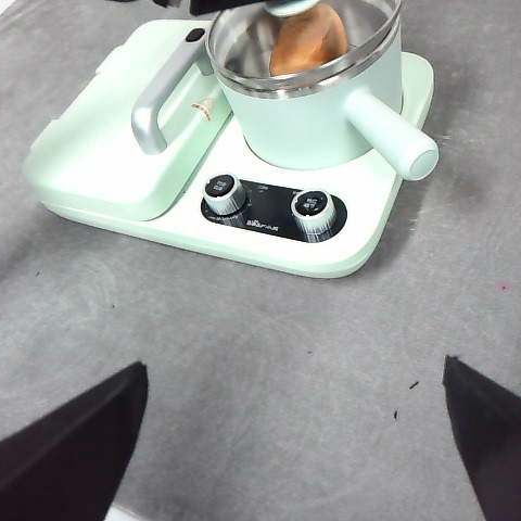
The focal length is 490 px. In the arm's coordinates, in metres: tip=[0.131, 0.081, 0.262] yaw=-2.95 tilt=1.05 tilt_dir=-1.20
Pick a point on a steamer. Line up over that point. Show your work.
Steamer: at (314, 103)
Where the gripper would land: below the picture
Offset right in the picture ≈ -0.017 m
Offset up in the picture ≈ 0.262 m
Picture right, in the arm's axes = (cos(yaw), sin(yaw)) = (cos(-2.95), sin(-2.95)) = (-0.982, -0.190)
Picture up, in the arm's axes = (-sin(yaw), cos(yaw)) = (0.190, -0.982)
Move = offset right · picture right + offset up · picture up = -0.017 · (-0.982, -0.190) + 0.262 · (0.190, -0.982) = (0.066, -0.254) m
Goal = tip + move = (0.131, 0.081) + (0.066, -0.254) = (0.197, -0.173) m
Length of the move = √(0.066² + (-0.254)²) = 0.262 m
Lined up before moving (within 0.02 m)? 0.262 ≥ 0.02, so no
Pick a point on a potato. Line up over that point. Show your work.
Potato: at (308, 38)
Where the gripper would land: below the picture
Offset right in the picture ≈ -0.016 m
Offset up in the picture ≈ 0.321 m
Picture right, in the arm's axes = (cos(yaw), sin(yaw)) = (cos(-2.95), sin(-2.95)) = (-0.982, -0.190)
Picture up, in the arm's axes = (-sin(yaw), cos(yaw)) = (0.190, -0.982)
Move = offset right · picture right + offset up · picture up = -0.016 · (-0.982, -0.190) + 0.321 · (0.190, -0.982) = (0.077, -0.312) m
Goal = tip + move = (0.131, 0.081) + (0.077, -0.312) = (0.208, -0.231) m
Length of the move = √(0.077² + (-0.312)²) = 0.321 m
Lined up before moving (within 0.02 m)? 0.321 ≥ 0.02, so no
